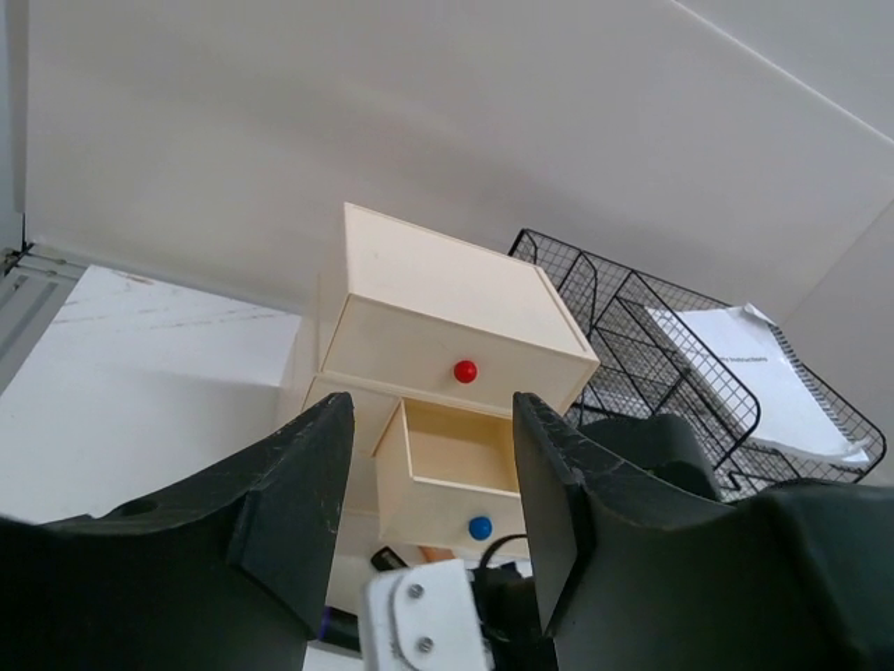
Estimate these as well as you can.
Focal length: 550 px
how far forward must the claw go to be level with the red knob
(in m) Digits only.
0.182
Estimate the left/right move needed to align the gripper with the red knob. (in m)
right by 0.018
